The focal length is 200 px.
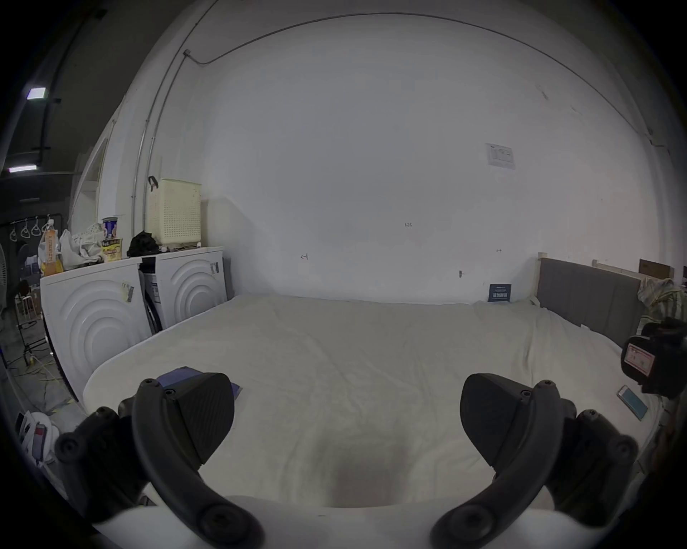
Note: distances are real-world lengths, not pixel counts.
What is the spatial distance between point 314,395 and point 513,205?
147.0 centimetres

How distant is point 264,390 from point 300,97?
1.724 metres

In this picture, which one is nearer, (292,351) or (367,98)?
(292,351)

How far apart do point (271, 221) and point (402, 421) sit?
1.317m

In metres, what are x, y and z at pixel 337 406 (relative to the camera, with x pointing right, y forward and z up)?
(-0.015, 0.396, -0.295)

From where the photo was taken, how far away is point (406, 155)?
1.057 metres

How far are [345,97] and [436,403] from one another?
165.8 centimetres

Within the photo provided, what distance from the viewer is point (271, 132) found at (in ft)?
3.891

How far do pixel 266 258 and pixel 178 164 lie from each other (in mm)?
1517

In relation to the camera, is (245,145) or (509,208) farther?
(245,145)

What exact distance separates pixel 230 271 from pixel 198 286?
39.8 cm

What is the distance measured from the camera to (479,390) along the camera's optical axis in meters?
0.067

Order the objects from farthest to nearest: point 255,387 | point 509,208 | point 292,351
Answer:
1. point 509,208
2. point 292,351
3. point 255,387

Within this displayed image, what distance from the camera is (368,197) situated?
1149 mm

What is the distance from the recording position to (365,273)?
4.019 ft

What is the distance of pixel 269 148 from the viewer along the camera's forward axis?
1211 millimetres

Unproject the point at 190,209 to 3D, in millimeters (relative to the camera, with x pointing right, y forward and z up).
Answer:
(-1114, 1157, 475)

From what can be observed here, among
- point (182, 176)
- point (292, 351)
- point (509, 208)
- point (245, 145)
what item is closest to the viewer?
point (292, 351)

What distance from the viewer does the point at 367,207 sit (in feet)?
3.805

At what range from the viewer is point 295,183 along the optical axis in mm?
1221

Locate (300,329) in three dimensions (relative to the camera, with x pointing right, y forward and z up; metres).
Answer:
(-0.176, 0.788, -0.217)

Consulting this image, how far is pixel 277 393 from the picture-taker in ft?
1.406

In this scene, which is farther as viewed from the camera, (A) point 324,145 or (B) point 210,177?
(B) point 210,177
